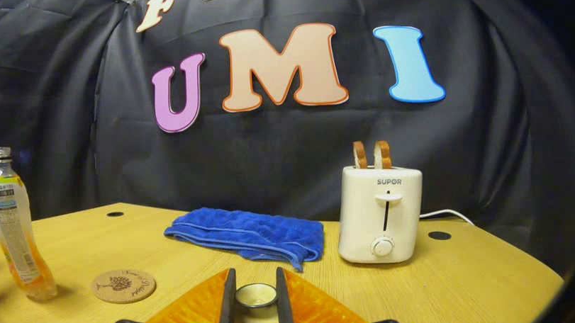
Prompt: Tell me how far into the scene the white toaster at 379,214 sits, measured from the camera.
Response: 32.0cm

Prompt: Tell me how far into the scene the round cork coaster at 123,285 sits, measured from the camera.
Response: 20.6cm

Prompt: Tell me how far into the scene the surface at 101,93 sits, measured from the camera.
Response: 74.5cm

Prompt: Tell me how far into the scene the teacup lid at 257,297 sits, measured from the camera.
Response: 11.2cm

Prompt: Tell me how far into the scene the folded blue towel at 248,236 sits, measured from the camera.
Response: 40.1cm

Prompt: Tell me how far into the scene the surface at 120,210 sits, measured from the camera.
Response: 62.2cm

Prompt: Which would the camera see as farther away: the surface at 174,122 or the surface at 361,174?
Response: The surface at 174,122

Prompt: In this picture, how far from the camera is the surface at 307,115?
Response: 64.8cm

